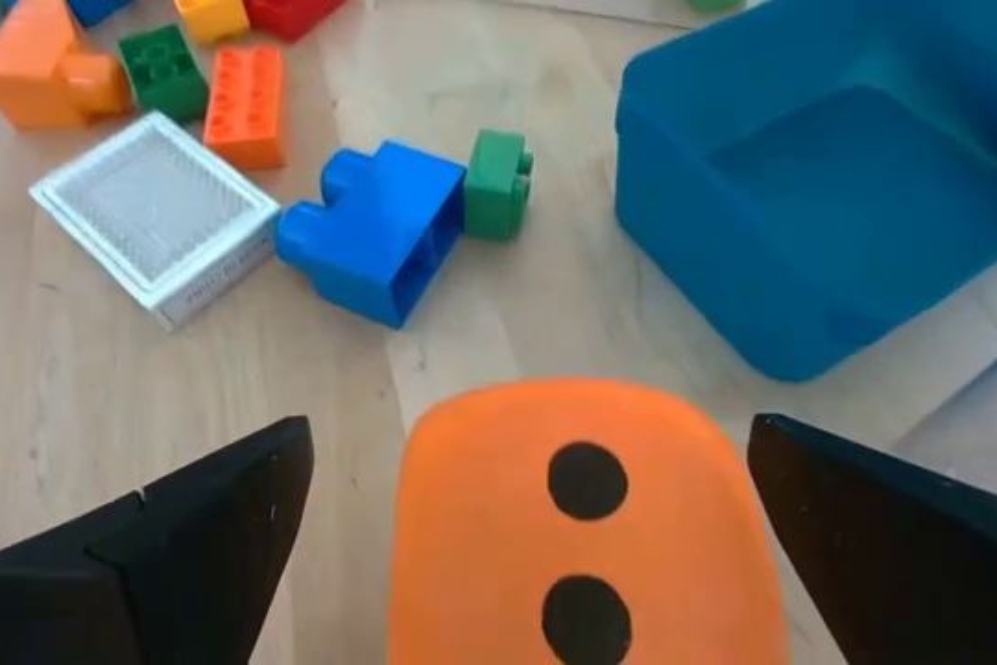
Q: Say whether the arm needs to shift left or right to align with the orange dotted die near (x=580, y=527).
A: Right
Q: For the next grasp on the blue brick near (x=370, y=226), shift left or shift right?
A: Left
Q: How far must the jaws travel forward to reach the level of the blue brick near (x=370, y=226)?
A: 12.7 cm
